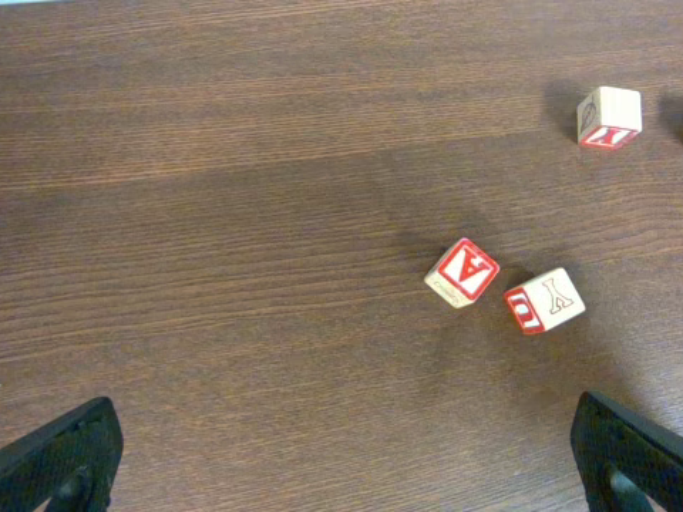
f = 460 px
Laterally, the red-lettered block lies away from the gripper tips by 7.0 centimetres right.
The gripper's remaining advance to be level with the red-lettered block is 17.8 centimetres.
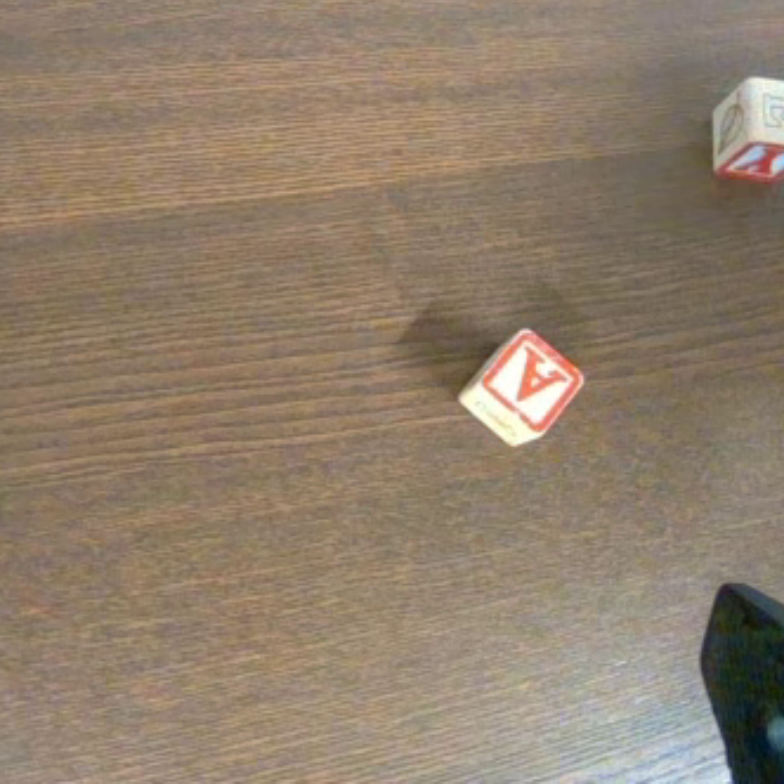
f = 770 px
Laterally, the red letter lies away from the gripper tips by 7.1 centimetres right.
The gripper's remaining advance to be level with the red letter is 17.6 centimetres.
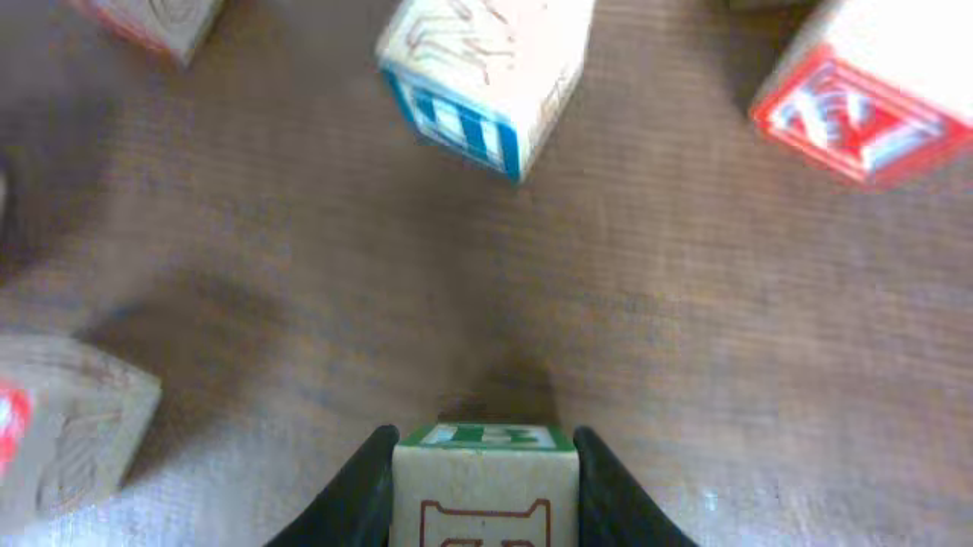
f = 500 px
Laterally, the green-lettered block @ column 487, row 502 lies away from the gripper tips by 0.1 centimetres right.
The gripper's remaining advance to be level with the blue-striped cube @ column 487, row 76 is 2.0 centimetres.
